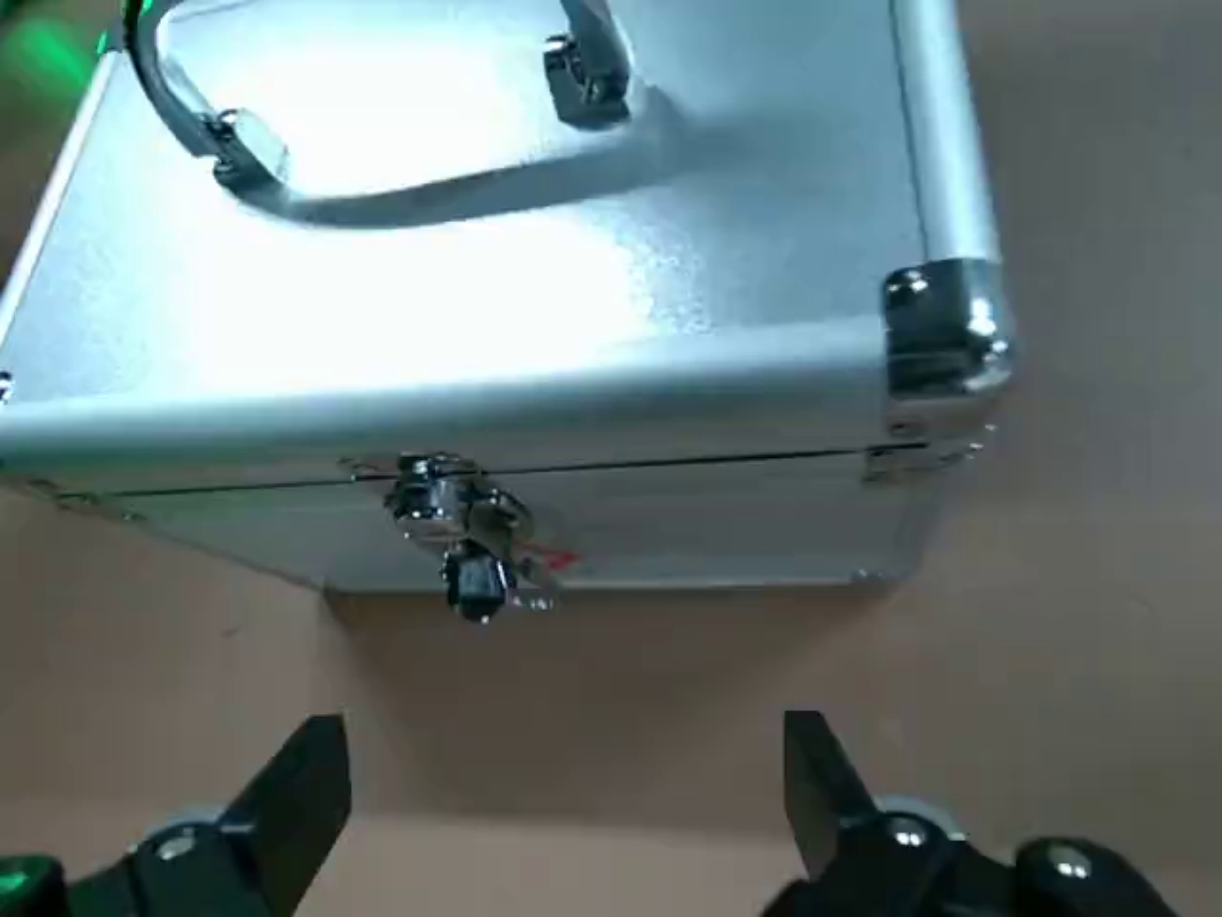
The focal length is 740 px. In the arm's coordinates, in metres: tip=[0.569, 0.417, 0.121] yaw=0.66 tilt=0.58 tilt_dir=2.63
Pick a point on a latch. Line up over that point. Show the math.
Latch: pixel (451, 511)
Spot straight below the gripper: (672, 743)
Offset right in the image ≈ -0.029 m
Offset up in the image ≈ 0.048 m
Image right, in the arm's axes = (cos(yaw), sin(yaw)) = (cos(0.66), sin(0.66)) = (0.790, 0.613)
Image up, in the arm's axes = (-sin(yaw), cos(yaw)) = (-0.613, 0.790)
Move = offset right × image right + offset up × image up = -0.029 × (0.790, 0.613) + 0.048 × (-0.613, 0.790) = (-0.052, 0.020) m
Goal = tip + move = (0.569, 0.417) + (-0.052, 0.020) = (0.517, 0.437) m
Length of the move = √((-0.052)² + 0.020²) = 0.056 m
Lined up already (within 0.02 m)? 0.056 ≥ 0.02, so no
